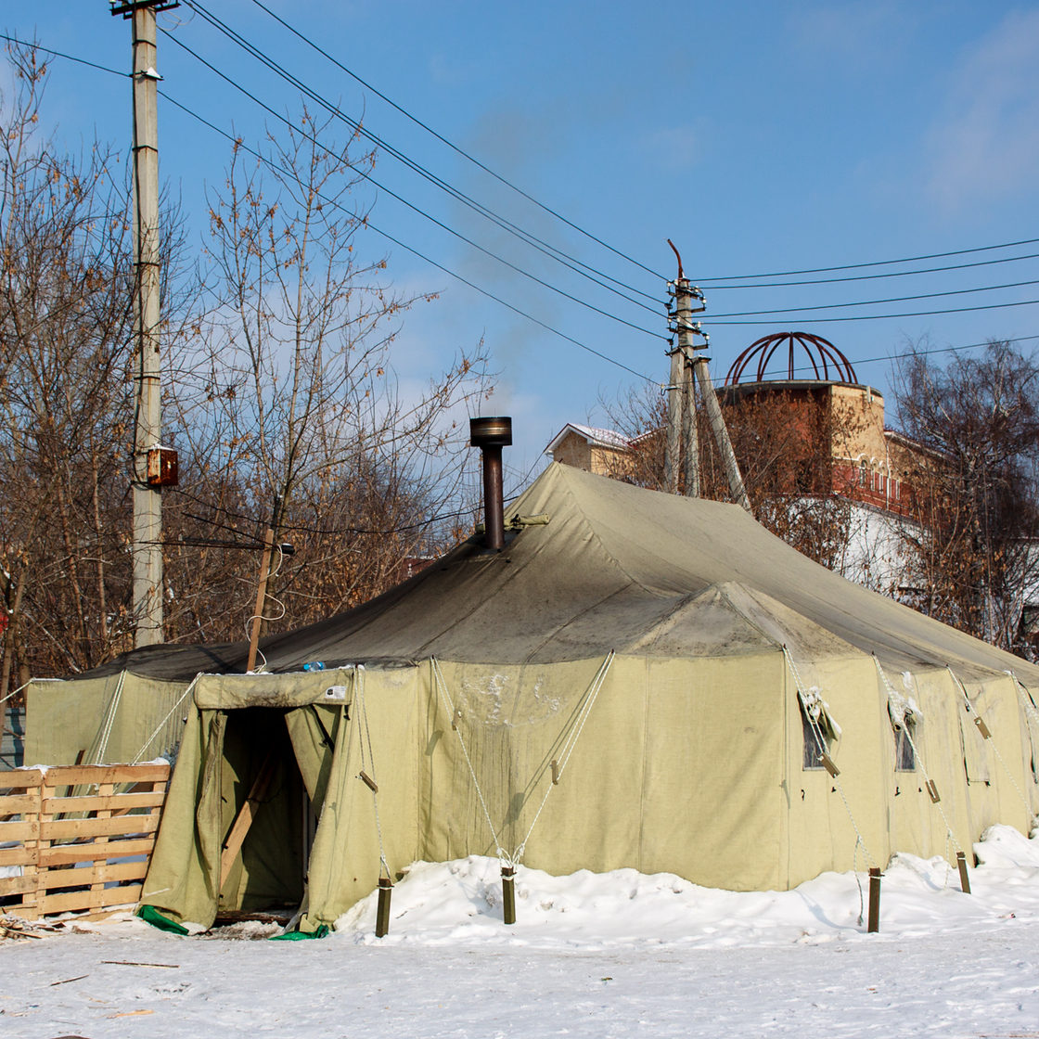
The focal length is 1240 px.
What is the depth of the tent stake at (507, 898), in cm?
849.2
